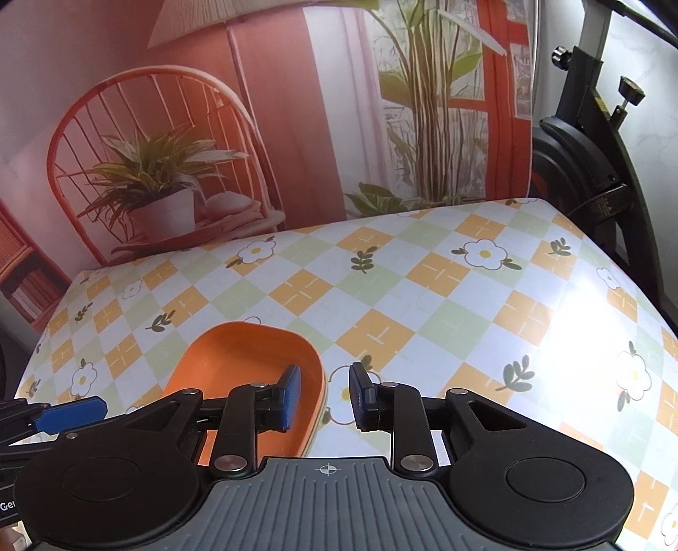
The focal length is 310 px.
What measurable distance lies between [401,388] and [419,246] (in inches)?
12.57

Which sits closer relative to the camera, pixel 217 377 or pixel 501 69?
pixel 217 377

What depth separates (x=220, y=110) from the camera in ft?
1.362

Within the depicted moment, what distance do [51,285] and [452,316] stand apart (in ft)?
2.807

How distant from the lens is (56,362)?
376 mm

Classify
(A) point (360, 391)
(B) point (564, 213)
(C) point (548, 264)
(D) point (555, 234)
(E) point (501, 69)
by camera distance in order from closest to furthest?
(A) point (360, 391) → (C) point (548, 264) → (D) point (555, 234) → (E) point (501, 69) → (B) point (564, 213)

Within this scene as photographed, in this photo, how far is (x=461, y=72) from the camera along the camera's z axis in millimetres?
395

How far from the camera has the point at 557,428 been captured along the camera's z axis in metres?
0.201

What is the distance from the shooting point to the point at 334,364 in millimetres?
300

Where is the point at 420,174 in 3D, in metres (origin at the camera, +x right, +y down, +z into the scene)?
(0.181, -0.226, 0.542)

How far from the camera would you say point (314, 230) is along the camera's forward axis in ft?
1.521

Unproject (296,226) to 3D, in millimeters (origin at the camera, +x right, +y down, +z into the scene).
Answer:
(-54, -134, 605)

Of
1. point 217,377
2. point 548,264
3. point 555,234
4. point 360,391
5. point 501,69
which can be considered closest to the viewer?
point 360,391

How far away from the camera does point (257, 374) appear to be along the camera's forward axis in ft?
0.940

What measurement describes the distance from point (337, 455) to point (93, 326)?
435 mm

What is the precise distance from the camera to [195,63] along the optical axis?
1.126 feet

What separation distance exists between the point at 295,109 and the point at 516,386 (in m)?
0.479

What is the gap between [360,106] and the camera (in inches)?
17.57

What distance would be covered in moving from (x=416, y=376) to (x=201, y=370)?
0.672 feet

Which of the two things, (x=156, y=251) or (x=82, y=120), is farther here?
(x=156, y=251)

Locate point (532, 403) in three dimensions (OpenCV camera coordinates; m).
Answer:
(0.184, 0.095, 0.223)

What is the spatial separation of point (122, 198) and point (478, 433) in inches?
24.93

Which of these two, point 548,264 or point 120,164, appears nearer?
point 548,264
